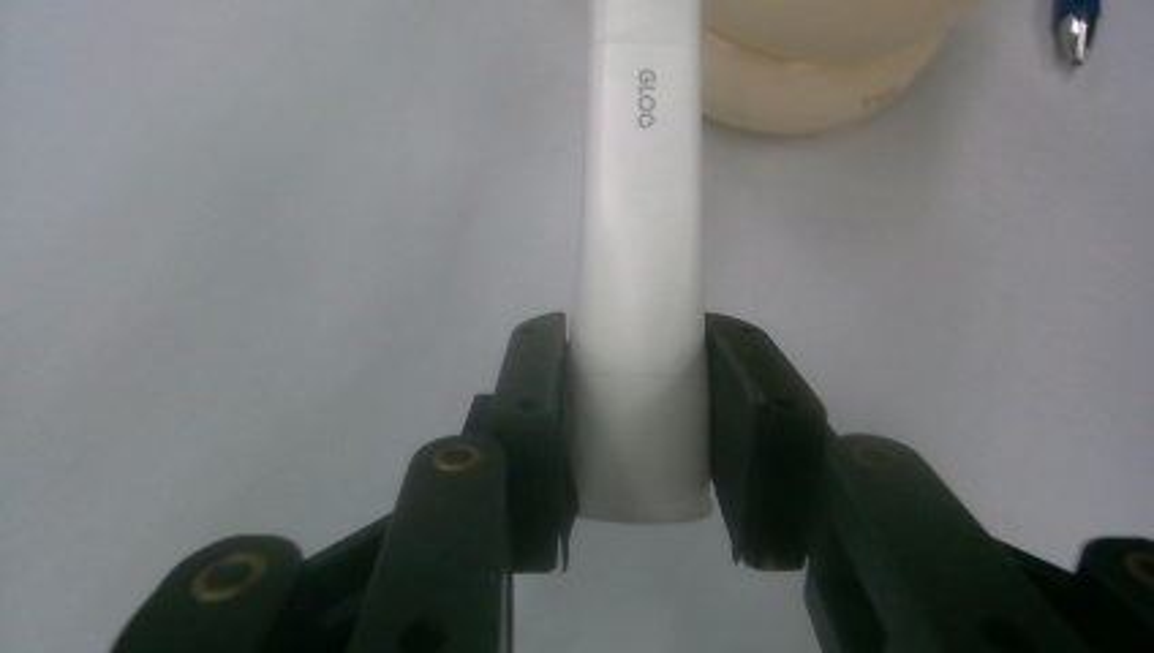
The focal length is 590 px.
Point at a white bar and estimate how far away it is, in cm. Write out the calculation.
Position in the image: (638, 316)
Opposite edges: (582, 262), (699, 259)
Span in the image = √((699 − 582)² + (262 − 259)²) = 117 px
Physical span ≈ 1.7 cm
Depth = focal length × physical span / span in the image = 590 × 1.7 / 117 = 8.6 cm
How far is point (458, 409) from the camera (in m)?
0.160
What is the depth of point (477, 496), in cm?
6.1
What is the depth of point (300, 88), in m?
0.180
